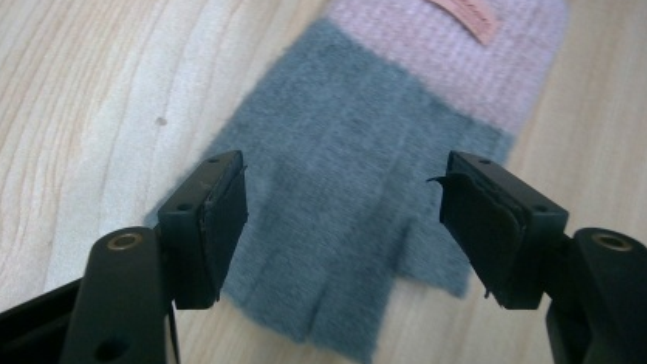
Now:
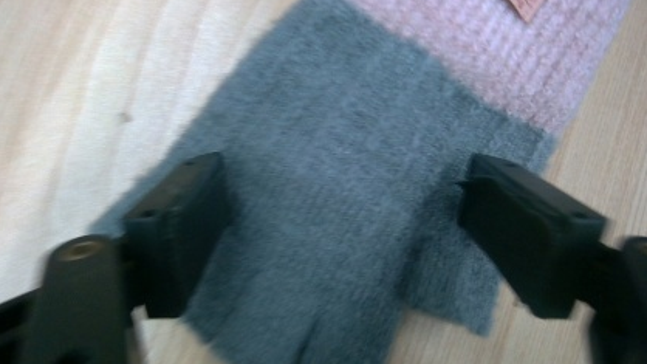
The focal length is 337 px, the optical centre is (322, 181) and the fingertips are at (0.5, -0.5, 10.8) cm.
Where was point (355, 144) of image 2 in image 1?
[353, 145]
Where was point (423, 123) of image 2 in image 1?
[406, 127]
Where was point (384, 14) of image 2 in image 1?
[373, 43]
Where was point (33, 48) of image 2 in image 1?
[86, 66]
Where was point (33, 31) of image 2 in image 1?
[87, 52]
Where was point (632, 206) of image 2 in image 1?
[582, 196]
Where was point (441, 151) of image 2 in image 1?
[422, 148]
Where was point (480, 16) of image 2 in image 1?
[448, 42]
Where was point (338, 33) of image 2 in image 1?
[337, 58]
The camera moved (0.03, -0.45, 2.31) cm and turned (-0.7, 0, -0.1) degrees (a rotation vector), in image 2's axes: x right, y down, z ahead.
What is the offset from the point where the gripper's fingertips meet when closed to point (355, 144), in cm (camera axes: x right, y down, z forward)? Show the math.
Same point in image 1: (353, 145)
Lens distortion: small
With the camera's turn undone = (353, 145) rotated by (0.7, 0, 0.1) degrees = (353, 141)
Parallax in y = 141 - 144 = -3 px, too small to triangulate
Estimated depth ~ 10.4 cm
Right of the camera = (x - centre x) * depth / focal length = (355 - 322) * 10.4 / 337 = 1.0 cm
Down from the camera = (y - centre y) * depth / focal length = (144 - 181) * 10.4 / 337 = -1.1 cm
Offset = (right, down, depth) - fingertips = (1.0, -1.1, 10.4) - (0.5, -0.5, 10.8) = (0.5, -0.6, -0.4) cm
Between the fingers? yes
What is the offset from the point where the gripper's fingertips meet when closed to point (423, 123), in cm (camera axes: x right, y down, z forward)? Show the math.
Same point in image 1: (406, 127)
Lens distortion: small
With the camera's turn undone = (406, 127) rotated by (0.7, 0, 0.1) degrees = (406, 123)
Parallax in x = 406 - 423 = -17 px
Pixels from centre = 406 - 322 = 84 px
Depth = (focal length * move right - pixels from centre * move ahead) / parallax = (337 * 0.03 - 84 * 2.31) / (-17) = (10.11 - 194.04) / (-17) = -183.93 / (-17) = 10.8 cm
Right of the camera = (x - centre x) * depth / focal length = (423 - 322) * 10.8 / 337 = 3.2 cm
Down from the camera = (y - centre y) * depth / focal length = (123 - 181) * 10.8 / 337 = -1.9 cm
Offset = (right, down, depth) - fingertips = (3.2, -1.9, 10.8) - (0.5, -0.5, 10.8) = (2.7, -1.4, 0.0) cm
Between the fingers? maybe
